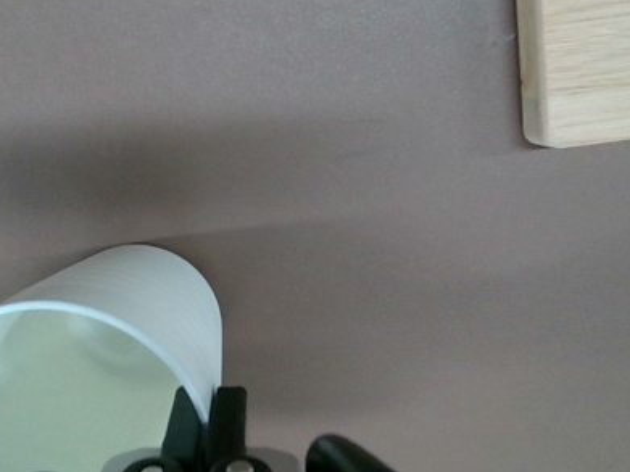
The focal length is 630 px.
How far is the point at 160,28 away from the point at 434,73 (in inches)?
3.58

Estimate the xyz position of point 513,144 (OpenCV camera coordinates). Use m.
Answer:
(0.066, -0.031, 0.217)

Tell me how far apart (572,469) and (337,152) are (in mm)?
154

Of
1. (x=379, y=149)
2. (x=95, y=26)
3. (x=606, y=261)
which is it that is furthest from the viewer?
(x=606, y=261)

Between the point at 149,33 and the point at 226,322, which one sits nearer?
the point at 149,33

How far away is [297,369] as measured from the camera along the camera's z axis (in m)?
0.230

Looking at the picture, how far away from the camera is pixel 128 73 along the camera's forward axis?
0.640ft

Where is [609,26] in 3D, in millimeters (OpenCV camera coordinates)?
(89, -64, 194)

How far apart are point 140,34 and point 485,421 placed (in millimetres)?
186

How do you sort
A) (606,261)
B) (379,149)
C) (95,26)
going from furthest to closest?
(606,261), (379,149), (95,26)

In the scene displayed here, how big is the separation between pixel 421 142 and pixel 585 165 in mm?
58

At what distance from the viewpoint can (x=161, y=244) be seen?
211 millimetres

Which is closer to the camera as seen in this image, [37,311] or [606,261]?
[37,311]

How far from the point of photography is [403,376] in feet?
0.772

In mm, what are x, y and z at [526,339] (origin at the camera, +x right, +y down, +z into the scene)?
(75, 37, 237)

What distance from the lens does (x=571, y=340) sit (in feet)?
0.785

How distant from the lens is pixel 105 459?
189mm

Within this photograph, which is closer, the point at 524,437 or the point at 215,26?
the point at 215,26

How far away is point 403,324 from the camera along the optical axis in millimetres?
230

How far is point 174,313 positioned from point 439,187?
0.103m

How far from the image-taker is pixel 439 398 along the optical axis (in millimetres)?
239

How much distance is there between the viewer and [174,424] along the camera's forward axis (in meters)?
0.139

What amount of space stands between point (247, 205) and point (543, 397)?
13.2 centimetres
